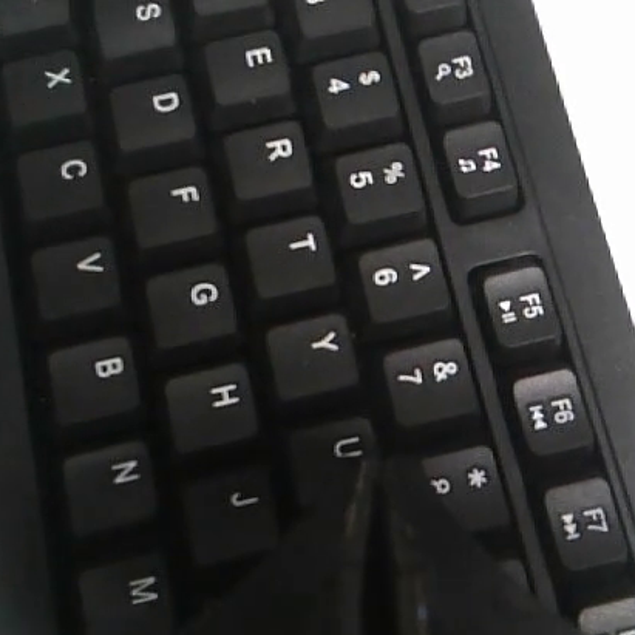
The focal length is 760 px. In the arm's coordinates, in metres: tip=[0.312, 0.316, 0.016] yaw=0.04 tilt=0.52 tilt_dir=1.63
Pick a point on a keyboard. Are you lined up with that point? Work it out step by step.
Keyboard: pixel (184, 201)
Going straight down, the gripper lands at: (375, 548)
Offset right in the picture ≈ -0.037 m
Offset up in the picture ≈ 0.062 m
Picture right, in the arm's axes = (cos(yaw), sin(yaw)) = (cos(0.04), sin(0.04)) = (0.999, 0.040)
Picture up, in the arm's axes = (-sin(yaw), cos(yaw)) = (-0.040, 0.999)
Move = offset right · picture right + offset up · picture up = -0.037 · (0.999, 0.040) + 0.062 · (-0.040, 0.999) = (-0.039, 0.060) m
New position = tip + move = (0.312, 0.316) + (-0.039, 0.060) = (0.273, 0.376) m
Distance to move = √((-0.039)² + 0.060²) = 0.072 m
Lined up (within 0.02 m)? 0.072 ≥ 0.02, so no
